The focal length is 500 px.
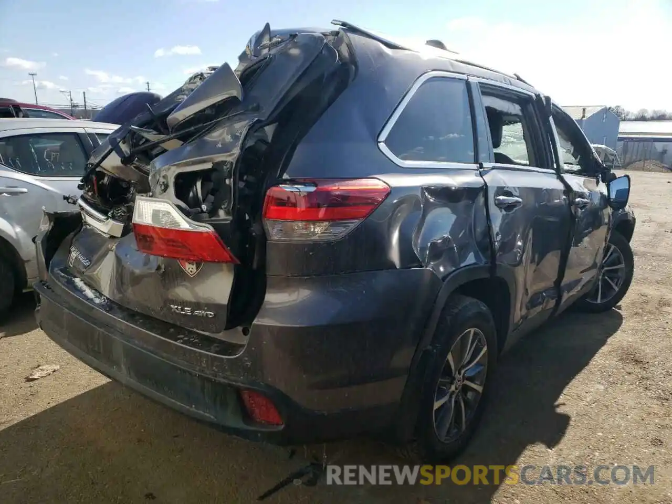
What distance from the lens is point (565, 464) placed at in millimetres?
2588

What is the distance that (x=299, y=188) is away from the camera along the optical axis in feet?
5.97

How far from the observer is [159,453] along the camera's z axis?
2.54 m

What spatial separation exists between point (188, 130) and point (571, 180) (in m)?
2.62

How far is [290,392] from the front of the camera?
1.82 metres

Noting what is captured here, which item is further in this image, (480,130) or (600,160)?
(600,160)

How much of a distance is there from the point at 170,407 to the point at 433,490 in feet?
4.22

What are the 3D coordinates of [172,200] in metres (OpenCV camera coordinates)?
(-0.65, -0.20, 2.01)

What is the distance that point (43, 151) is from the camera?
454 cm

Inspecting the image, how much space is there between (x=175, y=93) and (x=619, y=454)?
3.29m

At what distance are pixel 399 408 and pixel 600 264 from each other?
290 cm

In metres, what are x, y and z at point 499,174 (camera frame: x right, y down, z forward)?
(0.87, -0.41, 2.67)

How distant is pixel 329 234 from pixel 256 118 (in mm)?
531

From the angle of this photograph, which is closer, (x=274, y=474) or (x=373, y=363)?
(x=373, y=363)

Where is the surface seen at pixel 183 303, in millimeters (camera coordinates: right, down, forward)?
(-628, 213, 2074)

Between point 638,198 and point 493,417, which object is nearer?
point 493,417

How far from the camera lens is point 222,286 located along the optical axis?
1.93 meters

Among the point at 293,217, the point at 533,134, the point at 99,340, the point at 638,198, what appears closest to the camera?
the point at 293,217

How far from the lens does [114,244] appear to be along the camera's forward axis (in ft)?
8.26

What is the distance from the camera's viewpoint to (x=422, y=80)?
233cm

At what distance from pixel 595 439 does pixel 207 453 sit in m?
2.11

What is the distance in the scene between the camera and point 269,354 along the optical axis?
5.91 feet

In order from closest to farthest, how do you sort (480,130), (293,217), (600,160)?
(293,217), (480,130), (600,160)
